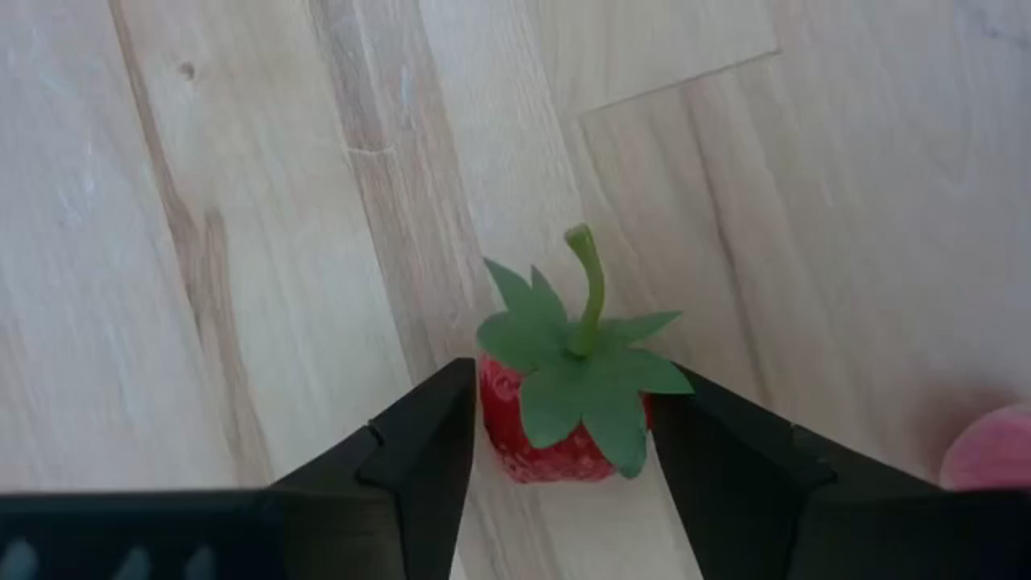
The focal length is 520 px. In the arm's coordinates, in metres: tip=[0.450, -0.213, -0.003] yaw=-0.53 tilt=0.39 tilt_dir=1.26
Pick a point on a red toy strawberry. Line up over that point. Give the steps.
Red toy strawberry: at (554, 439)
Spot straight below the gripper: (568, 385)
Offset right in the image ≈ -0.002 m
Offset up in the image ≈ -0.003 m
Image right, in the arm's axes = (cos(yaw), sin(yaw)) = (cos(-0.53), sin(-0.53)) = (0.863, -0.506)
Image up, in the arm's axes = (-sin(yaw), cos(yaw)) = (0.506, 0.863)
Move = offset right * image right + offset up * image up = -0.002 * (0.863, -0.506) + (-0.003) * (0.506, 0.863) = (-0.003, -0.002) m
Goal = tip + move = (0.450, -0.213) + (-0.003, -0.002) = (0.447, -0.215) m
Distance to move = sqrt((-0.003)^2 + (-0.002)^2) = 0.004 m
Already lined up (within 0.02 m)? 0.004 < 0.02, so yes
